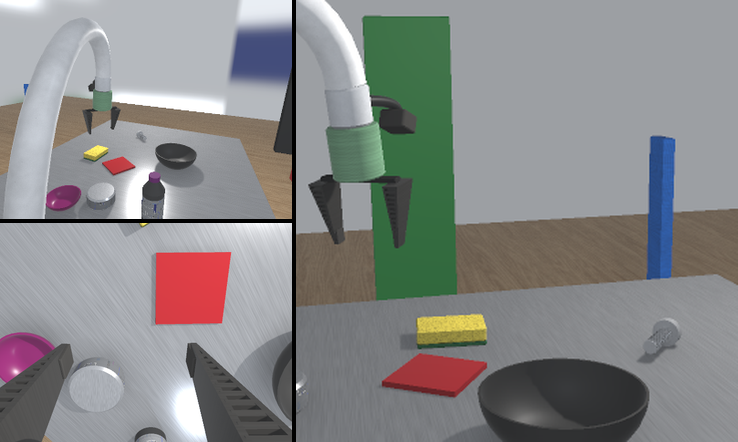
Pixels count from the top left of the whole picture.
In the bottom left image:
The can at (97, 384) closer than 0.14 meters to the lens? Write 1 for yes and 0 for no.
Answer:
0
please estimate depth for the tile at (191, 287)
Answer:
approx. 0.296 meters
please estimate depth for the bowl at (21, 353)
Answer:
approx. 0.328 meters
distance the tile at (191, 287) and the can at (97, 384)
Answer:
approx. 0.196 meters
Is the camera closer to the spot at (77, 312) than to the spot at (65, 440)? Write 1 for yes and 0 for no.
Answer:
1
